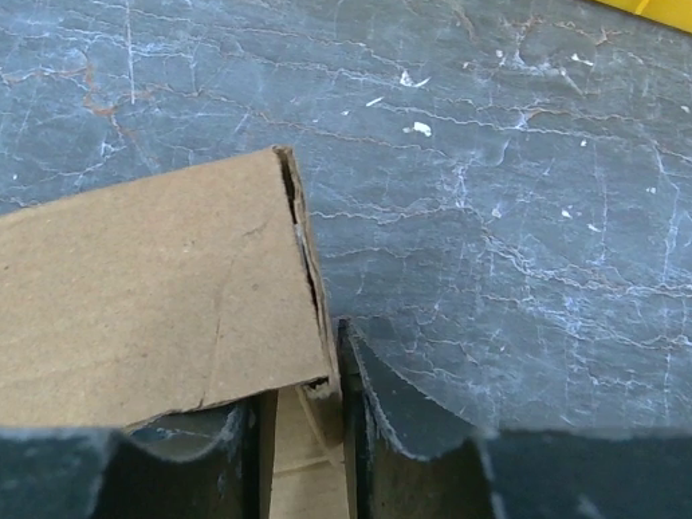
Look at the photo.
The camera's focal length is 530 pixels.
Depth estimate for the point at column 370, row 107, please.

21.8 centimeters

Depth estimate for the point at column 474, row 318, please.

18.5 centimeters

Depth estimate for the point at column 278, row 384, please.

8.6 centimeters

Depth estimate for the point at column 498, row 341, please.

18.2 centimeters

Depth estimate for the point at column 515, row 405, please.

17.4 centimeters

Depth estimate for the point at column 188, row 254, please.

9.6 centimeters

